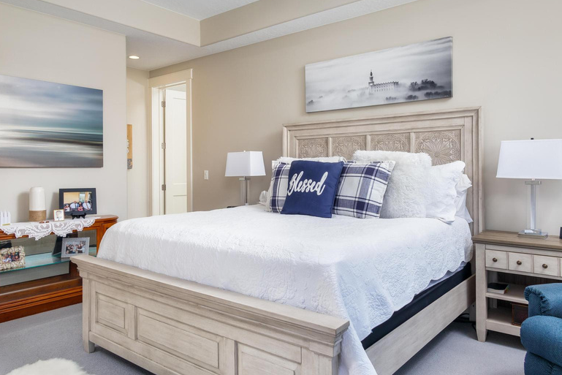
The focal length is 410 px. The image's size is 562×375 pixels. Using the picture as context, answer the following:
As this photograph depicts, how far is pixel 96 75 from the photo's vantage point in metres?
4.12

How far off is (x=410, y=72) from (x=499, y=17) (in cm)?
74

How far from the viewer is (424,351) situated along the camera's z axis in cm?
255

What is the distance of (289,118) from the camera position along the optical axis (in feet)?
13.9

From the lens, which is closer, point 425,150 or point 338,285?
point 338,285

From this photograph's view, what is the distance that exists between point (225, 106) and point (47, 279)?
8.32 ft

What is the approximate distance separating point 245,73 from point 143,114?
1805 millimetres

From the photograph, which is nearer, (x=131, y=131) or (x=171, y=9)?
(x=171, y=9)

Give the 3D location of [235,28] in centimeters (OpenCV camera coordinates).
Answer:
(-47, -167, 424)

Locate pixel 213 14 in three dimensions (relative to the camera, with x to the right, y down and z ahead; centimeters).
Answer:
(-72, -187, 438)

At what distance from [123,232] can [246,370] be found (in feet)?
3.99

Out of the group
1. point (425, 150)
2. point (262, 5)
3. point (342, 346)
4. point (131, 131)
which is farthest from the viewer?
point (131, 131)

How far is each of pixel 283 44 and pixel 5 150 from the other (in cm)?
274

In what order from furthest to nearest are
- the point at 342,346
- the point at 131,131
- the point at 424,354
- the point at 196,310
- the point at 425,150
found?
1. the point at 131,131
2. the point at 425,150
3. the point at 424,354
4. the point at 196,310
5. the point at 342,346

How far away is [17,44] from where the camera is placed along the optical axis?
358cm

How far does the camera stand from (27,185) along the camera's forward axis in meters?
3.70

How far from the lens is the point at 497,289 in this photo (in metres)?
2.67

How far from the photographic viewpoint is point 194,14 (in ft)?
14.5

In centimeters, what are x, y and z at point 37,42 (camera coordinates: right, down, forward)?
(-218, -130, 371)

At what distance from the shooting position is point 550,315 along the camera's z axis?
1.90 metres

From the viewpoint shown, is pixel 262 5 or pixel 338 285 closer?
pixel 338 285

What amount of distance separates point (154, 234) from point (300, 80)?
2.43 m

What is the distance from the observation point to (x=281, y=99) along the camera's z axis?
429cm
